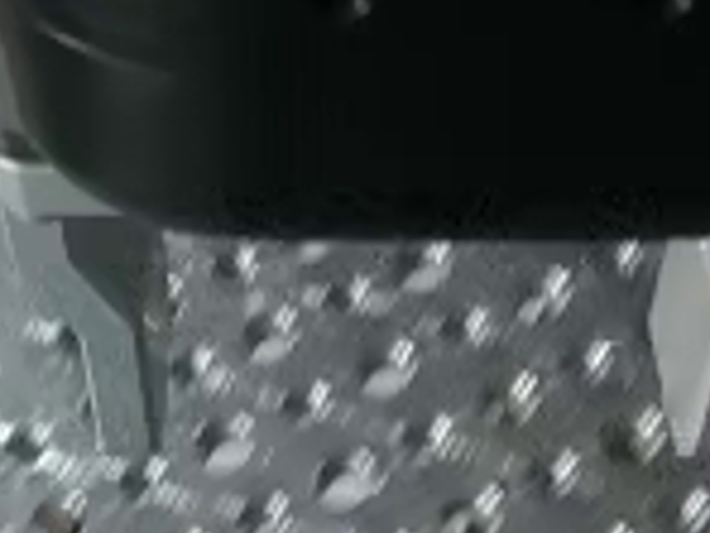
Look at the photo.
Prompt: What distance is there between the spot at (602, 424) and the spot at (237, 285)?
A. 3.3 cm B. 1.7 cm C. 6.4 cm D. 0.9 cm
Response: C. 6.4 cm

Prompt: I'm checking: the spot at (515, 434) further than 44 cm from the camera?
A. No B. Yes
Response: A. No

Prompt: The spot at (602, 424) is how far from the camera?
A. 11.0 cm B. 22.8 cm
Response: B. 22.8 cm

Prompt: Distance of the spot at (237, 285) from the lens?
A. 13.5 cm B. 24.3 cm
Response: B. 24.3 cm

